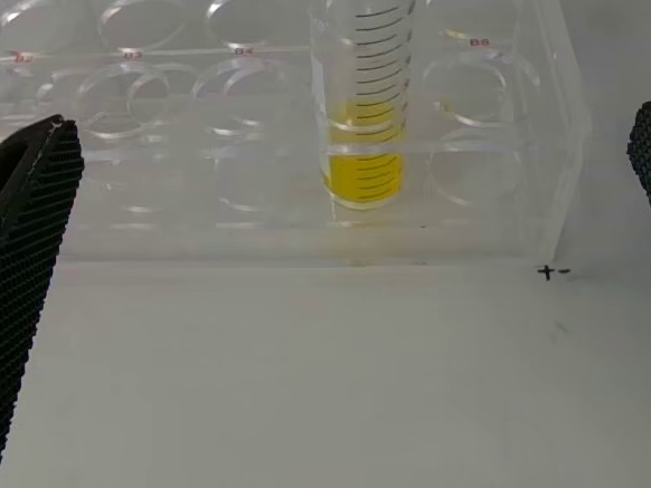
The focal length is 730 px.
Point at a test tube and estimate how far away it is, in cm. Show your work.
Position in the image: (366, 123)
Edge pixels: (311, 55), (409, 55)
Span in pixels = 409 - 311 = 98 px
Real span ≈ 2.7 cm
Depth = focal length × real span / span in pixels = 730 × 2.7 / 98 = 20.1 cm
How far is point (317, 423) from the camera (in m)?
0.224
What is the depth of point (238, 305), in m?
0.252
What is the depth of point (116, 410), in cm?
23.2
